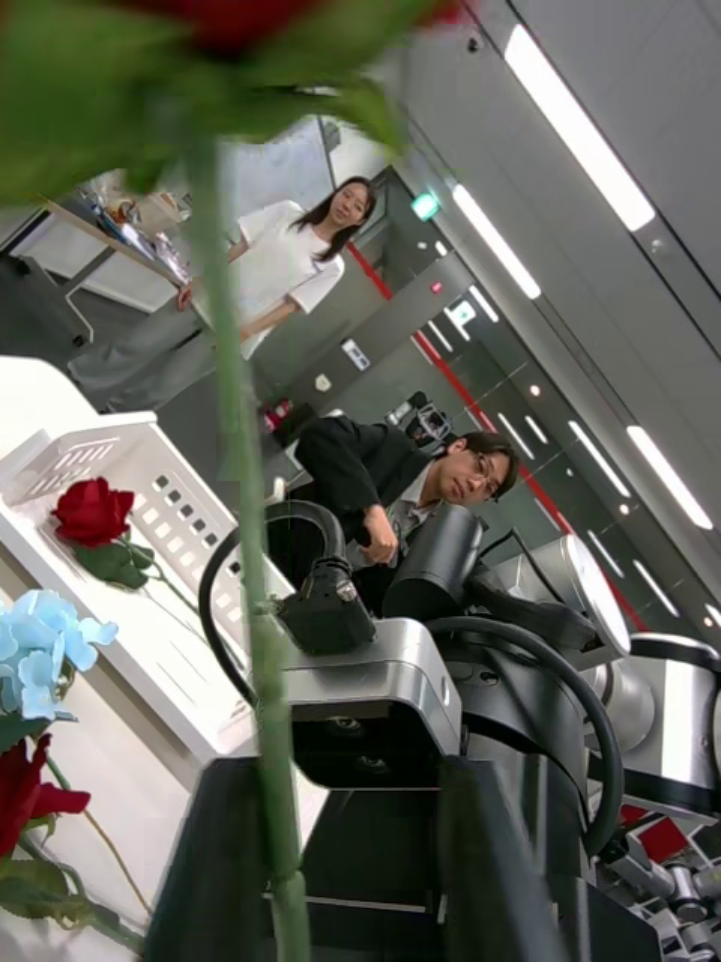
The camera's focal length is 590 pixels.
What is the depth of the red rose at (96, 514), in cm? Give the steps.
Real size ≈ 7.5 cm
Endpoints: (62, 497), (126, 530)
Size in pixels = √((126 − 62)² + (530 − 497)²) = 72 px
Depth = focal length × real size / size in pixels = 590 × 7.5 / 72 = 61.5 cm
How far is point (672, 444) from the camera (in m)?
5.117
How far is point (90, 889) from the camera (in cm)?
40.1
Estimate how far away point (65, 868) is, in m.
0.393
